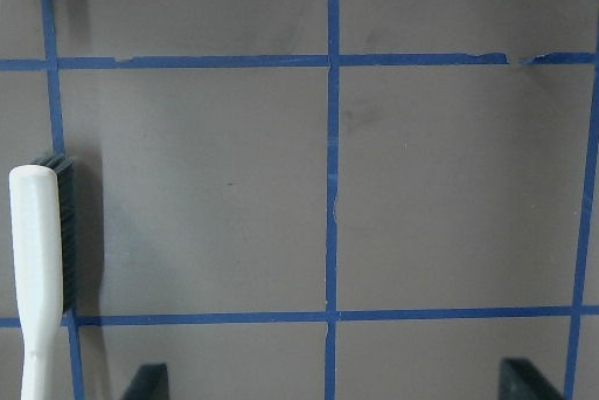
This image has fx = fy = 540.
forward fingertip travel left to the white brush handle near (x=35, y=211):
27.5 cm
planar fingertip move to the white brush handle near (x=35, y=211):
21.8 cm to the left / 0.5 cm up
